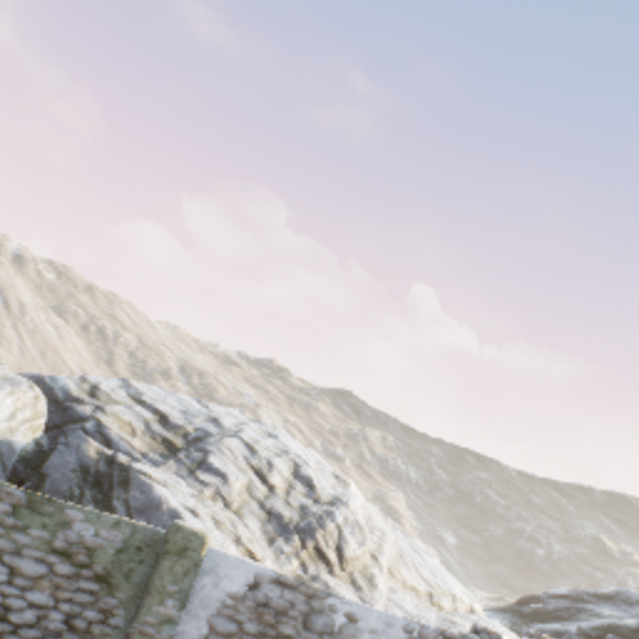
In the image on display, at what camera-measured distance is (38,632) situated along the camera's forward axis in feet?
41.3

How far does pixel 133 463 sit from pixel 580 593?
22854 millimetres

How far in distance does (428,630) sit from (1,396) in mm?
10036

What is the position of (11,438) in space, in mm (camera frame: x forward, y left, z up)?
(16823, 6170, -2612)

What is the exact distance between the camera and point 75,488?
15.8 meters

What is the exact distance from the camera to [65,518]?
13.0 meters

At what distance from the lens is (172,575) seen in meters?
12.9

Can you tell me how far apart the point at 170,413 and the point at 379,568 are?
305 inches

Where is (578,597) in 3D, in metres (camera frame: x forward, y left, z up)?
(31.47, -11.08, -11.98)

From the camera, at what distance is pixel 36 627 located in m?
12.6

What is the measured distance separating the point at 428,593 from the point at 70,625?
15565 millimetres

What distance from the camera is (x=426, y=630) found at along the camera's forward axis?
13.6 meters

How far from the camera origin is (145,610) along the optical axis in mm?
12755

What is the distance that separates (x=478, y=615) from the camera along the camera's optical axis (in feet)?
84.9

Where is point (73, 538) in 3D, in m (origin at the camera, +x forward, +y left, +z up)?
(12.95, 3.93, -3.64)

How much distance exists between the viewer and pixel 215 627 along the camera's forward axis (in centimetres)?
1300

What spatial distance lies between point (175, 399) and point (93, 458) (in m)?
9.85

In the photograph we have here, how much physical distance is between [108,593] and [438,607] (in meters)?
15.5
